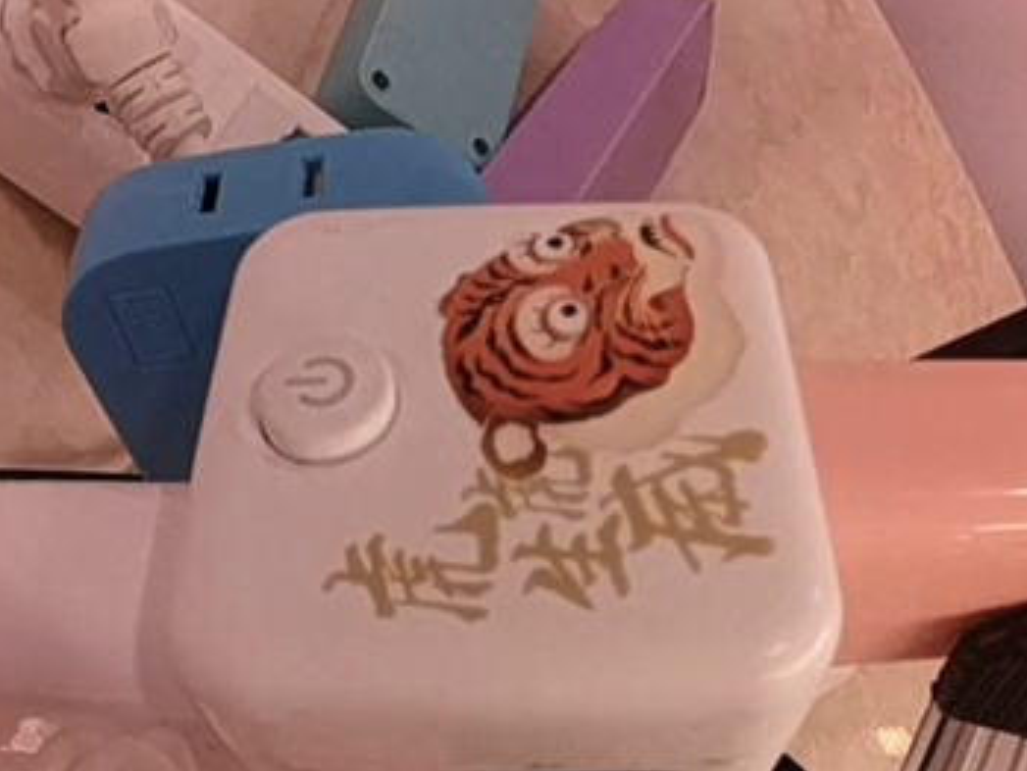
1. In a NumPy image array indexed as img[row, col] with row 0 at the top, is the row index of the purple block near 601,133 smaller than that of the round power button near 328,392?
yes
2. Pulled directly away from the camera, would the round power button near 328,392 lead the way ahead of the purple block near 601,133?
no
3. In a re-render with exponential distance fog, which would show weaker contrast, the purple block near 601,133 or the round power button near 328,392?
the purple block
4. Which way should the camera pan to bring the round power button near 328,392 to the middle of the frame: left or right?
left
5. Would choosing the purple block near 601,133 be an error if the request was for whichever of the purple block near 601,133 and the round power button near 328,392 is further right in the image?
no
